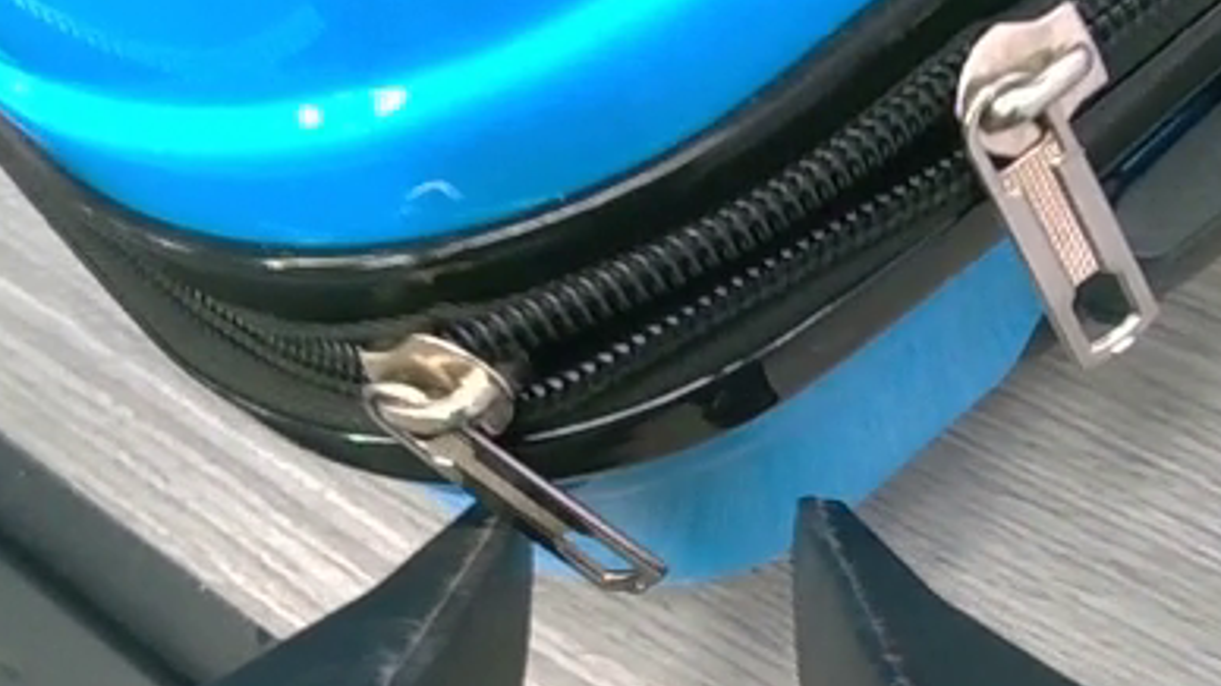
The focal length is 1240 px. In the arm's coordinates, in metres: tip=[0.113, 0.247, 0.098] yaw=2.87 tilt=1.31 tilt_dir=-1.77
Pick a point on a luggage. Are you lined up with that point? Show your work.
Luggage: at (596, 70)
Going straight down, the gripper lands at: (658, 534)
Offset right in the image ≈ 0.011 m (measured parallel to the ground, though from here the point appears left of the landing spot)
Offset up in the image ≈ 0.020 m
Image right, in the arm's axes = (cos(yaw), sin(yaw)) = (cos(2.87), sin(2.87)) = (-0.963, 0.268)
Image up, in the arm's axes = (-sin(yaw), cos(yaw)) = (-0.268, -0.963)
Move = offset right × image right + offset up × image up = 0.011 × (-0.963, 0.268) + 0.020 × (-0.268, -0.963) = (-0.016, -0.016) m
New position = tip + move = (0.113, 0.247) + (-0.016, -0.016) = (0.097, 0.231) m
Distance to move = √((-0.016)² + (-0.016)²) = 0.023 m
Lined up (within 0.02 m)? 0.023 ≥ 0.02, so no
